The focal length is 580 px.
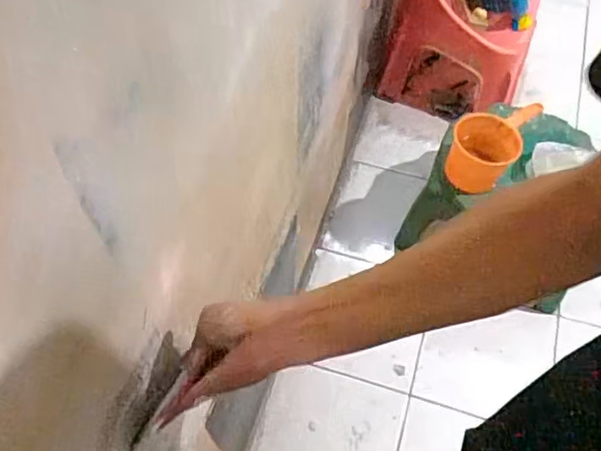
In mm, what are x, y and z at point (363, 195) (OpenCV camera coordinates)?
(169, -81, 1557)

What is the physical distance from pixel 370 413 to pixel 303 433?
0.15 m

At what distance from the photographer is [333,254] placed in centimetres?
140.9

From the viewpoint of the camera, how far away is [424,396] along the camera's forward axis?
124.4 cm

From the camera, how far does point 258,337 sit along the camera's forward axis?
0.44m

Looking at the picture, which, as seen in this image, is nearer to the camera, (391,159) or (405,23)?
(405,23)

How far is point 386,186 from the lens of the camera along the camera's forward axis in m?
1.56

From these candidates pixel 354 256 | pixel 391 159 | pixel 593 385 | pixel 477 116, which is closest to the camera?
pixel 593 385

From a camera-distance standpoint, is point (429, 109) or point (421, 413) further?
point (429, 109)

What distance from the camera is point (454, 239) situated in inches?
16.94

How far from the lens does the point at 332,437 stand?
4.003ft

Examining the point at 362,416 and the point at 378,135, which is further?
the point at 378,135

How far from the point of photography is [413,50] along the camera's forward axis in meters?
1.51

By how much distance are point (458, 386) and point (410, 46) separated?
85.5 centimetres

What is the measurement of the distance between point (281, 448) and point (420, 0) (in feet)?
3.53

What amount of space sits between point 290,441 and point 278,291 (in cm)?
32.5

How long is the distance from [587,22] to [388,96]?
1.12 metres

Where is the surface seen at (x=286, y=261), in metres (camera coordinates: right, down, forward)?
(-0.033, 0.085, 1.367)

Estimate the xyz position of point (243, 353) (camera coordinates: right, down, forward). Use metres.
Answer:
(-0.044, 0.098, 0.444)

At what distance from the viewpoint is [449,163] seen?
1287 mm

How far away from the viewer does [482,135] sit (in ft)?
3.99

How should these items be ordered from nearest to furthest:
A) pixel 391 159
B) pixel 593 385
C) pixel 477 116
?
1. pixel 593 385
2. pixel 477 116
3. pixel 391 159

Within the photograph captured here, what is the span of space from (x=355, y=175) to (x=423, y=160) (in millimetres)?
197
